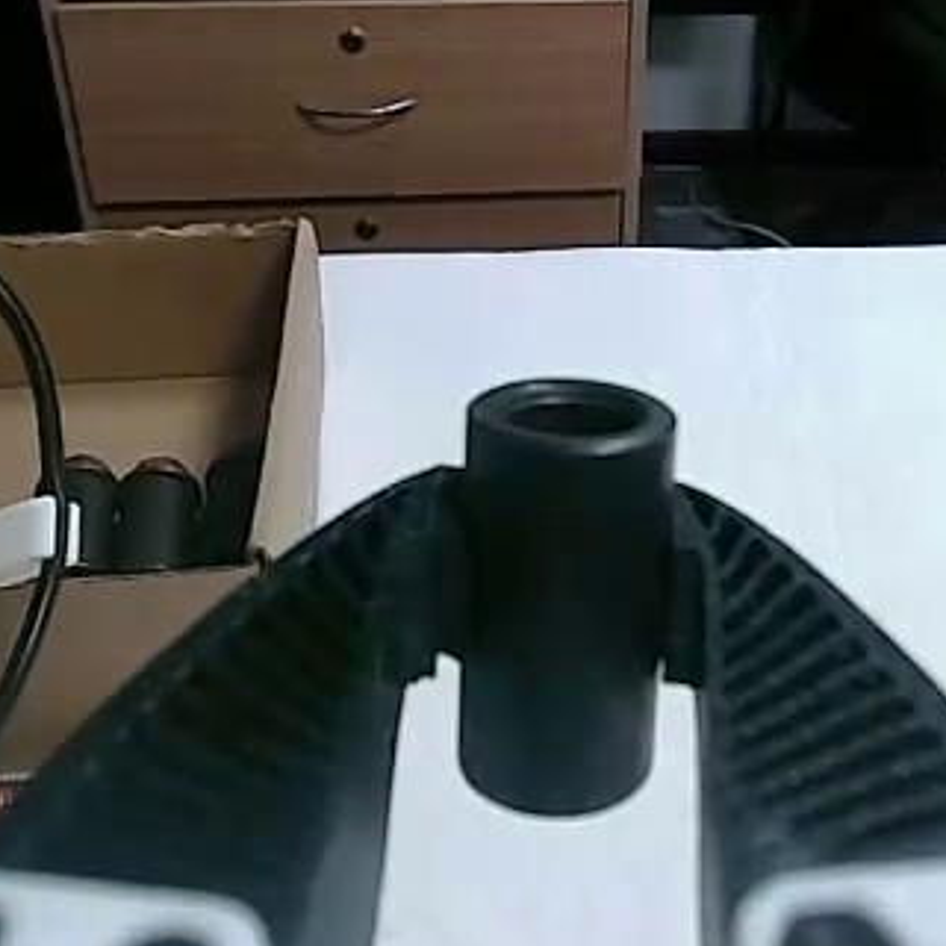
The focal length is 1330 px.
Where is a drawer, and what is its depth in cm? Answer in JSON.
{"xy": [384, 95], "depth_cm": 99.2}
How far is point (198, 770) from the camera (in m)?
0.089
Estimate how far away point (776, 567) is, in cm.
11.7
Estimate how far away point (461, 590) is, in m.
0.128
